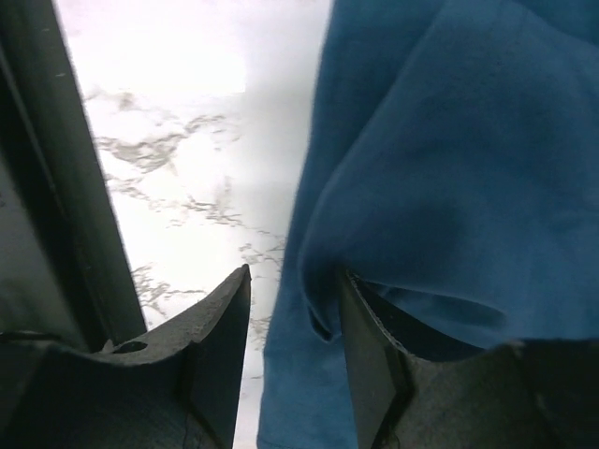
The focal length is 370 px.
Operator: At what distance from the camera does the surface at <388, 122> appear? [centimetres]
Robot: Roughly 12.9 centimetres.
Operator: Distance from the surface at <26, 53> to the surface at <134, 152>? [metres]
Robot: That's roughly 0.049 metres.
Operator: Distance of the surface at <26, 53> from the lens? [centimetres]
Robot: It's about 13.2 centimetres away.
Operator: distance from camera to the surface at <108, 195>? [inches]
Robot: Looks like 6.2 inches.
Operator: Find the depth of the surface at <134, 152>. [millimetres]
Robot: I'd estimate 145 millimetres.
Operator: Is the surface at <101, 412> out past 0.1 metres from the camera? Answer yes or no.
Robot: No.
